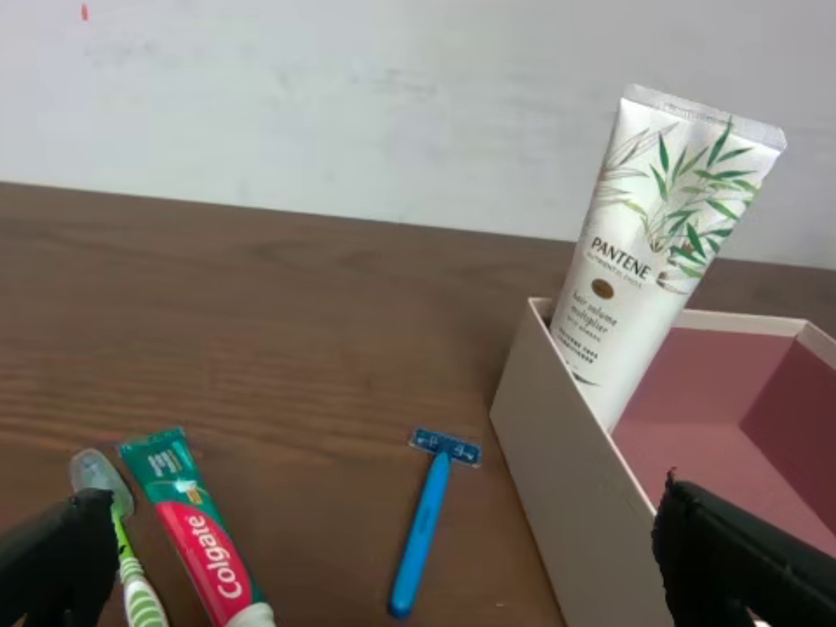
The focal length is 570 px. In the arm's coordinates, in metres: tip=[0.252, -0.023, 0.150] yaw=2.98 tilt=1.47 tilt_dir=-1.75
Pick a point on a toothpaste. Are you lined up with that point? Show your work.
Toothpaste: at (155, 455)
Spot straight below the gripper: below the picture
Error right in the picture ~ -0.087 m
Error up in the picture ~ 0.144 m
Picture right, in the arm's axes = (cos(yaw), sin(yaw)) = (cos(2.98), sin(2.98)) = (-0.987, 0.161)
Picture up, in the arm's axes = (-sin(yaw), cos(yaw)) = (-0.161, -0.987)
Move = error right * picture right + error up * picture up = -0.087 * (-0.987, 0.161) + 0.144 * (-0.161, -0.987) = (0.063, -0.156) m
Target = tip + move = (0.252, -0.023) + (0.063, -0.156) = (0.315, -0.179) m
Length of the move = sqrt(0.063**2 + (-0.156)**2) = 0.168 m
Lined up (within 0.02 m)? 0.168 >= 0.02, so no
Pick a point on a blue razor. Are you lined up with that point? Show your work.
Blue razor: at (450, 450)
Spot straight below the gripper: below the picture
Error right in the picture ~ 0.071 m
Error up in the picture ~ 0.177 m
Picture right, in the arm's axes = (cos(yaw), sin(yaw)) = (cos(2.98), sin(2.98)) = (-0.987, 0.161)
Picture up, in the arm's axes = (-sin(yaw), cos(yaw)) = (-0.161, -0.987)
Move = error right * picture right + error up * picture up = 0.071 * (-0.987, 0.161) + 0.177 * (-0.161, -0.987) = (-0.099, -0.163) m
Target = tip + move = (0.252, -0.023) + (-0.099, -0.163) = (0.153, -0.186) m
Length of the move = sqrt((-0.099)**2 + (-0.163)**2) = 0.191 m
Lined up (within 0.02 m)? 0.191 >= 0.02, so no
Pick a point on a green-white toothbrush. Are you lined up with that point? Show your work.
Green-white toothbrush: at (94, 472)
Spot straight below the gripper: below the picture
Error right in the picture ~ -0.106 m
Error up in the picture ~ 0.118 m
Picture right, in the arm's axes = (cos(yaw), sin(yaw)) = (cos(2.98), sin(2.98)) = (-0.987, 0.161)
Picture up, in the arm's axes = (-sin(yaw), cos(yaw)) = (-0.161, -0.987)
Move = error right * picture right + error up * picture up = -0.106 * (-0.987, 0.161) + 0.118 * (-0.161, -0.987) = (0.086, -0.134) m
Target = tip + move = (0.252, -0.023) + (0.086, -0.134) = (0.338, -0.157) m
Length of the move = sqrt(0.086**2 + (-0.134)**2) = 0.159 m
Lined up (within 0.02 m)? 0.159 >= 0.02, so no
